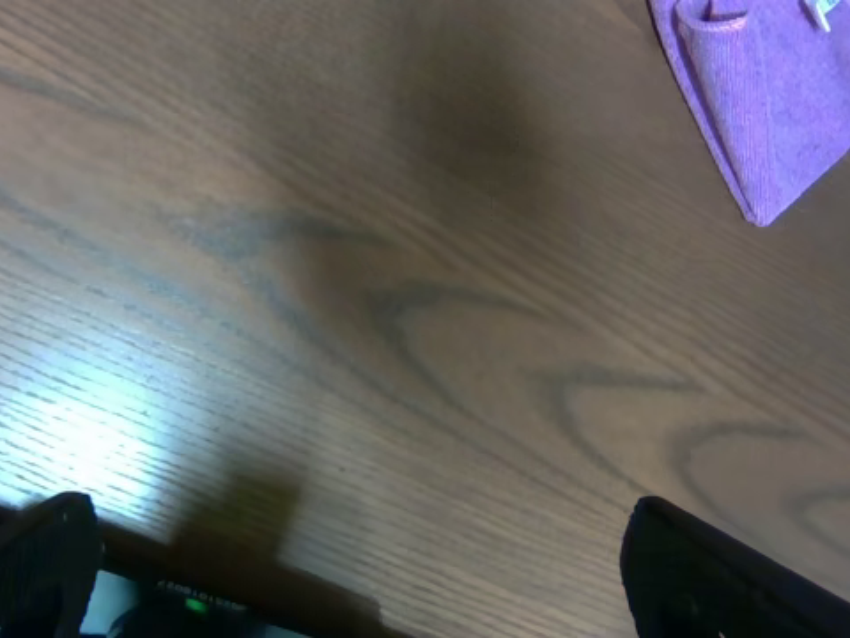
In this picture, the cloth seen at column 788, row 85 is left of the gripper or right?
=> right
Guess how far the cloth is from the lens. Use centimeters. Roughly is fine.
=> 36
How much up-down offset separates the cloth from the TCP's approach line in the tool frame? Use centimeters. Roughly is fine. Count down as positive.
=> -5
